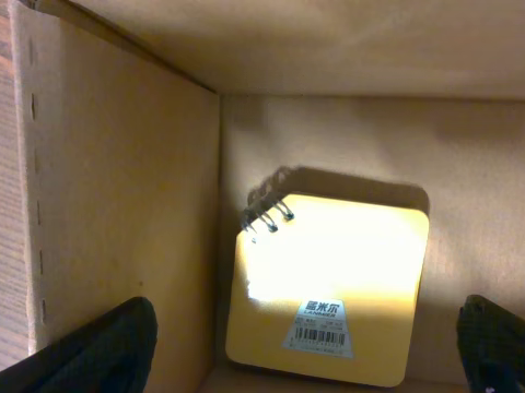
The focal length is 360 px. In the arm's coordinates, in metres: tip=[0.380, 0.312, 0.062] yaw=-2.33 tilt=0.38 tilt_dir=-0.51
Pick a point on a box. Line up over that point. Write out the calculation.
Box: at (459, 108)
Going straight down, the gripper lands at: (315, 269)
Error right in the image ≈ 0.061 m
Error up in the image ≈ 0.069 m
Image right, in the arm's axes = (cos(yaw), sin(yaw)) = (cos(-2.33), sin(-2.33)) = (-0.688, -0.725)
Image up, in the arm's axes = (-sin(yaw), cos(yaw)) = (0.725, -0.688)
Move = error right · image right + error up · image up = 0.061 · (-0.688, -0.725) + 0.069 · (0.725, -0.688) = (0.008, -0.092) m
New position = tip + move = (0.380, 0.312) + (0.008, -0.092) = (0.388, 0.220) m
Distance to move = √(0.008² + (-0.092)²) = 0.092 m
Already lined up (within 0.02 m)? 0.092 ≥ 0.02, so no
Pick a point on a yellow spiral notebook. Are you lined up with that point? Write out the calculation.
Yellow spiral notebook: at (330, 251)
Going straight down, the gripper lands at: (315, 269)
Error right in the image ≈ 0.006 m
Error up in the image ≈ 0.008 m
Image right, in the arm's axes = (cos(yaw), sin(yaw)) = (cos(-2.33), sin(-2.33)) = (-0.688, -0.725)
Image up, in the arm's axes = (-sin(yaw), cos(yaw)) = (0.725, -0.688)
Move = error right · image right + error up · image up = 0.006 · (-0.688, -0.725) + 0.008 · (0.725, -0.688) = (0.002, -0.010) m
New position = tip + move = (0.380, 0.312) + (0.002, -0.010) = (0.382, 0.302) m
Distance to move = √(0.002² + (-0.010)²) = 0.010 m
Lined up (within 0.02 m)? 0.010 < 0.02, so yes
